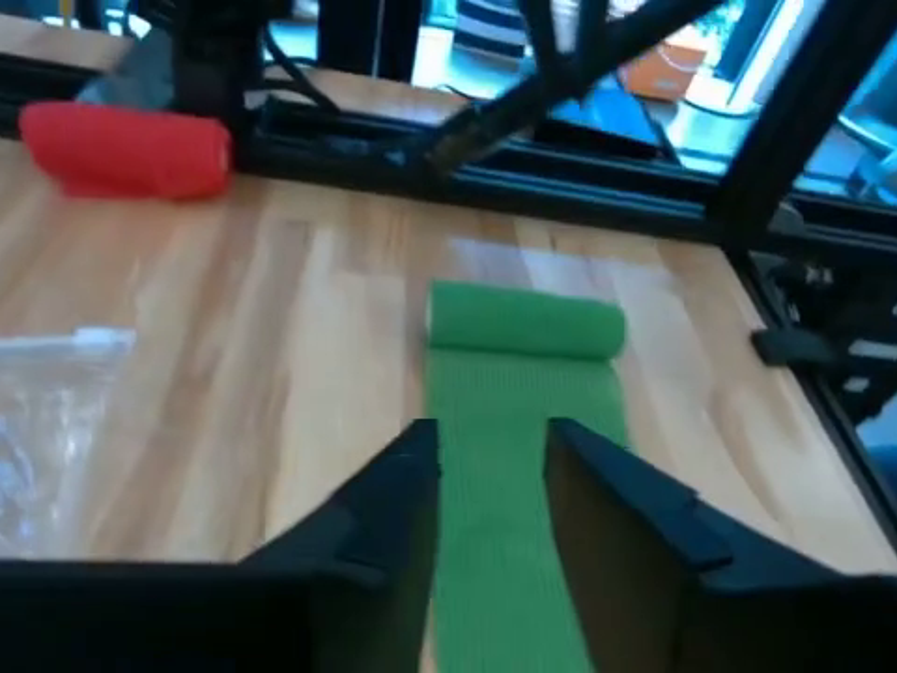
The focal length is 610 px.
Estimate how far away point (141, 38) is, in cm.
45.3
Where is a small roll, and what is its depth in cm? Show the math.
Location: (483, 318)
Endpoints: (428, 312), (625, 334)
Apparent size = √((625 - 428)² + (334 - 312)²) = 198 px
True size ≈ 10.9 cm
Distance = focal length · true size / apparent size = 610 · 10.9 / 198 = 33.6 cm
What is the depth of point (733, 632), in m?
0.048
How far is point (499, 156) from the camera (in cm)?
43.8
